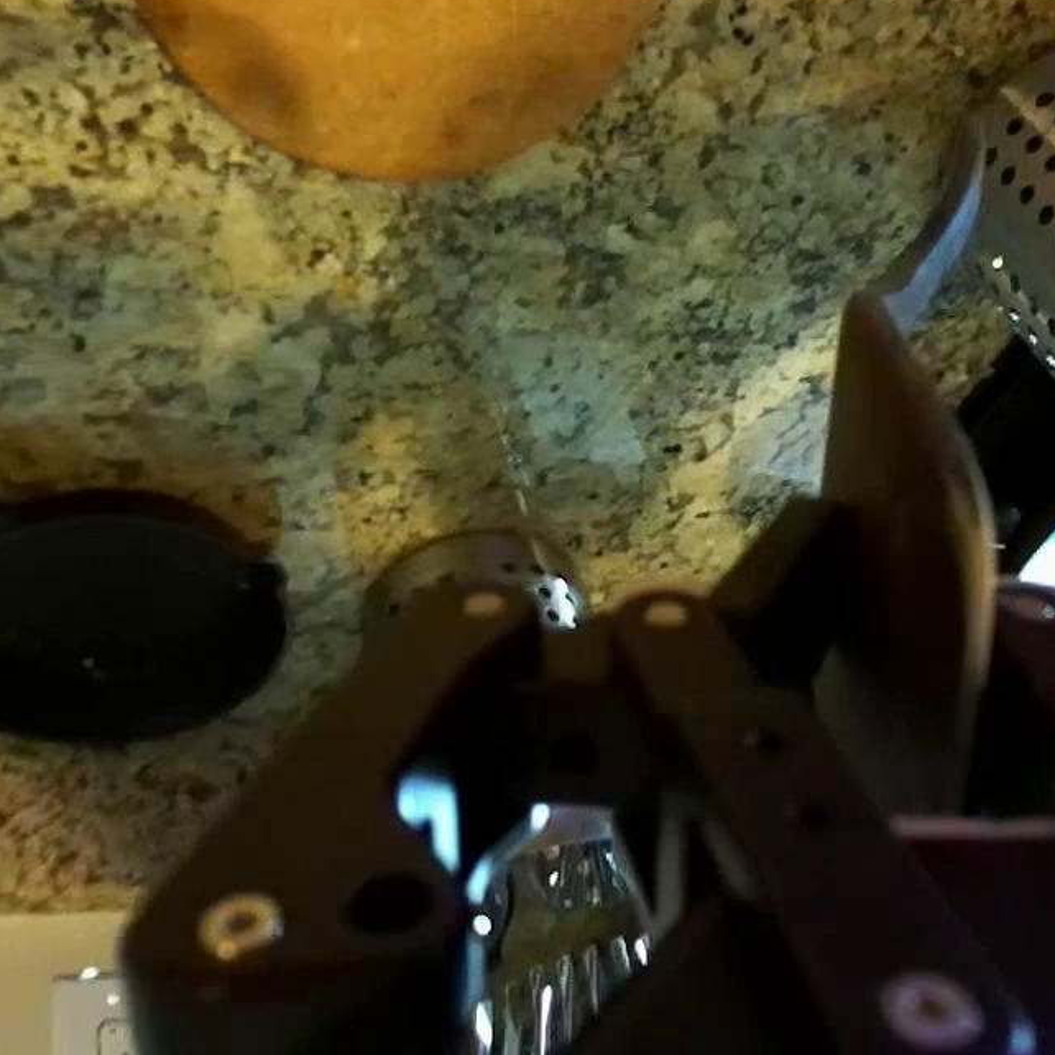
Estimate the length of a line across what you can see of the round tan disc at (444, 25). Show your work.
True size ≈ 16.7 cm
Endpoints: (150, 25), (644, 25)
Size in the image = 644 − 150 = 494 px
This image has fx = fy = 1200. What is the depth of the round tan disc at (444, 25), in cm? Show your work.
Distance from the camera = focal length × true size ÷ size in the image = 1200 × 16.7 ÷ 494 = 40.6 cm
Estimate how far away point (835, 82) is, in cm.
48.4
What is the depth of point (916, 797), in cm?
13.2
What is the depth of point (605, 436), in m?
0.582
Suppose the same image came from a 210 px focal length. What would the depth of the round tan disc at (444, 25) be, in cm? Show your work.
Distance from the camera = focal length × true size ÷ size in the image = 210 × 16.7 ÷ 494 = 7.1 cm
